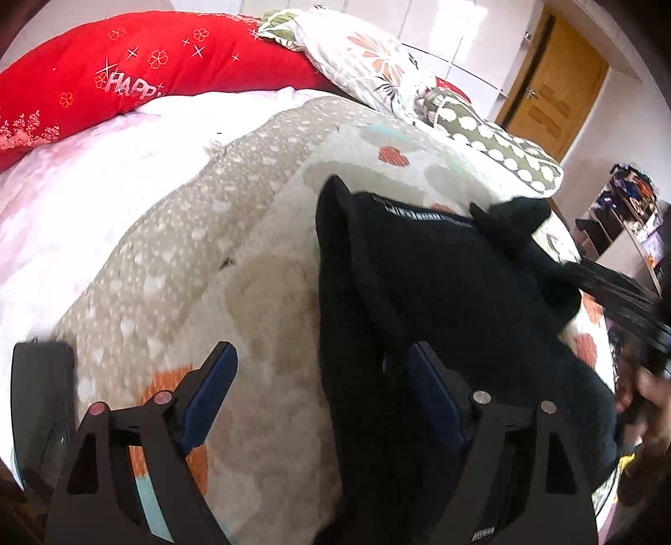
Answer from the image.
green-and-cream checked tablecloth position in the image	No green-and-cream checked tablecloth in view.
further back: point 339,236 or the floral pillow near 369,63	floral pillow near 369,63
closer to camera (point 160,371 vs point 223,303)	point 160,371
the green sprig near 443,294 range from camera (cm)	No green sprig visible.
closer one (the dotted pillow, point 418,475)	point 418,475
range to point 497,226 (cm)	25
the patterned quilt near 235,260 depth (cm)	19
